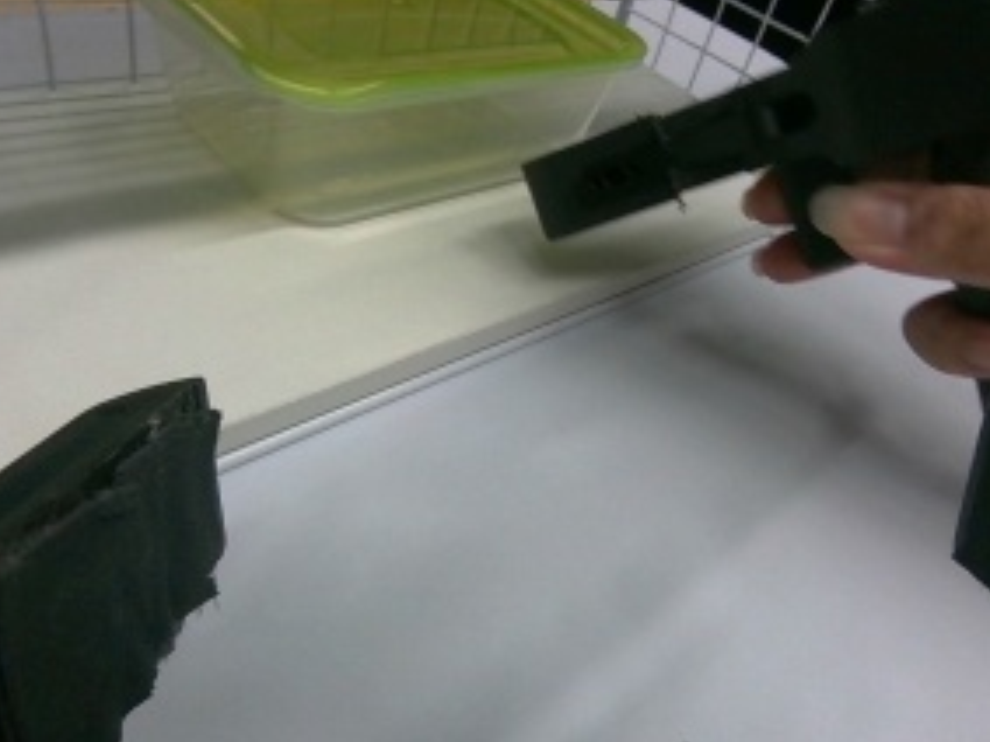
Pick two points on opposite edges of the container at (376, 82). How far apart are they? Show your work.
True span ≈ 14.0 cm
Edge pixels: (176, 94), (603, 94)
Apparent span = 603 − 176 = 427 px
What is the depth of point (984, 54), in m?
0.15
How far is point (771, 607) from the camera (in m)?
0.19
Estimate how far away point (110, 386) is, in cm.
16.6
